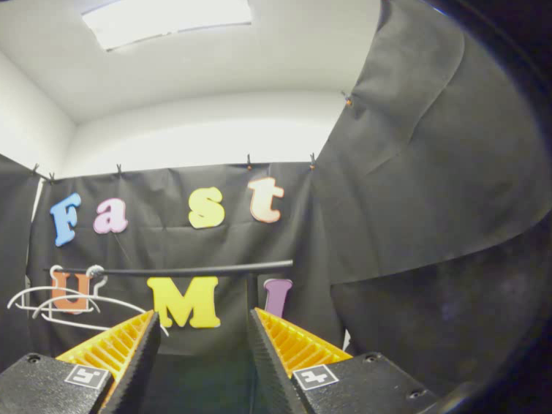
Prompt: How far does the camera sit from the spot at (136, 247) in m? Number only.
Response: 1.005

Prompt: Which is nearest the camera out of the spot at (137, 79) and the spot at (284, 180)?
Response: spot at (284, 180)

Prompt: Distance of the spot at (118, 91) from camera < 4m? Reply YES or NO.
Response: YES

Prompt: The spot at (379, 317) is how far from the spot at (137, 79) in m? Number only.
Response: 2.876

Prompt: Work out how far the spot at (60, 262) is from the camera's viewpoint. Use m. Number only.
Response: 0.824

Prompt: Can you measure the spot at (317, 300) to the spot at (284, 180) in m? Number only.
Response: 0.786

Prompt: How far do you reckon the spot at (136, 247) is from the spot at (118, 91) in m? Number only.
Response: 2.143

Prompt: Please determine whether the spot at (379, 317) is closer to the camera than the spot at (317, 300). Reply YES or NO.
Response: YES

